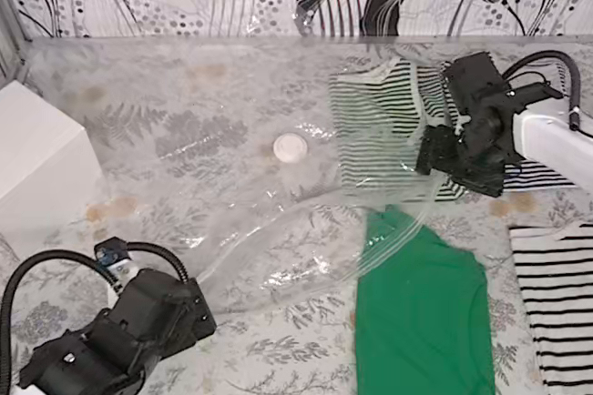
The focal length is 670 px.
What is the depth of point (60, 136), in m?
0.93
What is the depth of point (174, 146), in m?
1.08
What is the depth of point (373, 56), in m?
1.22
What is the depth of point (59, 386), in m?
0.56
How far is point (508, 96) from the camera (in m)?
0.73
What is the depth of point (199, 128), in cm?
110.2
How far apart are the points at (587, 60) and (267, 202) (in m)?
0.64
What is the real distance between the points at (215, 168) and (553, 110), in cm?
55.7
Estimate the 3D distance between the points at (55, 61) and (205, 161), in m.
0.37
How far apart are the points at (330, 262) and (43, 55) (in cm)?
66.0
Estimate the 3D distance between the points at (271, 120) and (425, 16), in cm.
36.0
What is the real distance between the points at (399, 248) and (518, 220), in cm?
19.7
